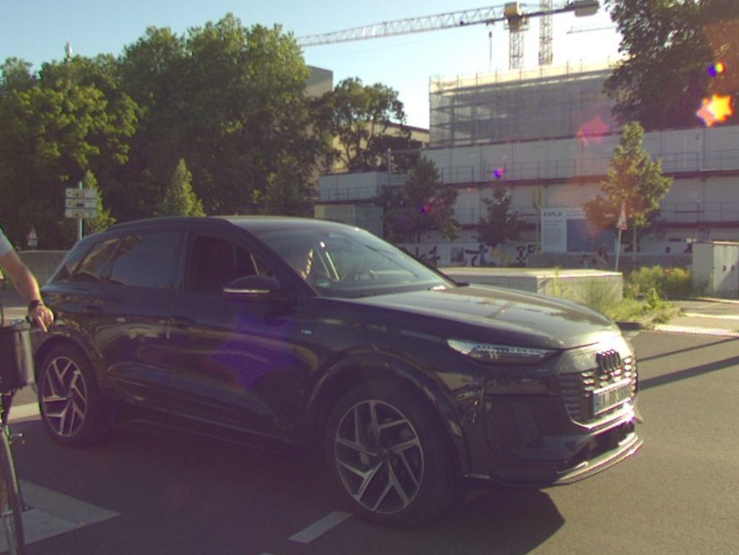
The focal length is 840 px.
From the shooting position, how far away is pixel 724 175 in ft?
159

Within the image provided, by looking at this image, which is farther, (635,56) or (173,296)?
(635,56)

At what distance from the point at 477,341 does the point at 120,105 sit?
74730 millimetres

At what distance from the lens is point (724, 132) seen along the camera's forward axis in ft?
158

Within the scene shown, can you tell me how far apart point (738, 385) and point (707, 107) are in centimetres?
5143

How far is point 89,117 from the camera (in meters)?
77.8

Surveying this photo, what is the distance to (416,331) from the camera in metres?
4.41

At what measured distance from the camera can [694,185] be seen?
49.3 meters

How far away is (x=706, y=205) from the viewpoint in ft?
160

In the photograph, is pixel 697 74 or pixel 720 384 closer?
pixel 720 384

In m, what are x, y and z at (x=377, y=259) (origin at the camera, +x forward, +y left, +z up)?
(6.35, -0.05, 0.14)

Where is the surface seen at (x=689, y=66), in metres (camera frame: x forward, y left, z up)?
(56.36, -21.20, 13.71)

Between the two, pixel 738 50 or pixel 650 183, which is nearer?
pixel 650 183

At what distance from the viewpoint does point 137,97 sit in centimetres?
7726

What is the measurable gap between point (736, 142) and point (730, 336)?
39.9 m

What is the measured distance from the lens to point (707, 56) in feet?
179

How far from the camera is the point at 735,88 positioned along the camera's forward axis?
60.1 metres

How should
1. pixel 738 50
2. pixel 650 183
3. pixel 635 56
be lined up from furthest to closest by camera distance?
1. pixel 635 56
2. pixel 738 50
3. pixel 650 183

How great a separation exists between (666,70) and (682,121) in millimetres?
4046

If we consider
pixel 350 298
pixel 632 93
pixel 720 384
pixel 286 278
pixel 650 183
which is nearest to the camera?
pixel 350 298

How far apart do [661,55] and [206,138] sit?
4047 centimetres

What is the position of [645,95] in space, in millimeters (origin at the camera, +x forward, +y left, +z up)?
(65314, -21120, 13694)

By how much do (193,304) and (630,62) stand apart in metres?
59.6
